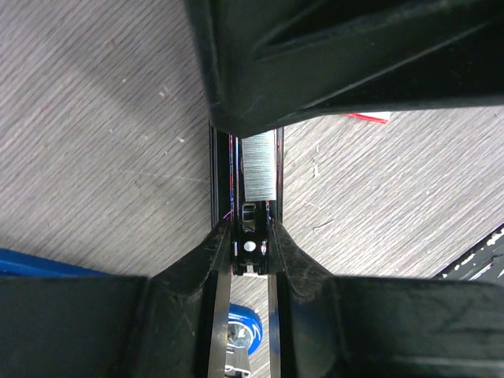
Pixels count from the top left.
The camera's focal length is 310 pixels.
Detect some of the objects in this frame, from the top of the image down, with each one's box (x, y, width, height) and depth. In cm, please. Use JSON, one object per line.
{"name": "black speckled strip", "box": [434, 224, 70, 60], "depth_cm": 20.6}
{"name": "blue plastic object", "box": [0, 249, 263, 105], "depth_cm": 14.6}

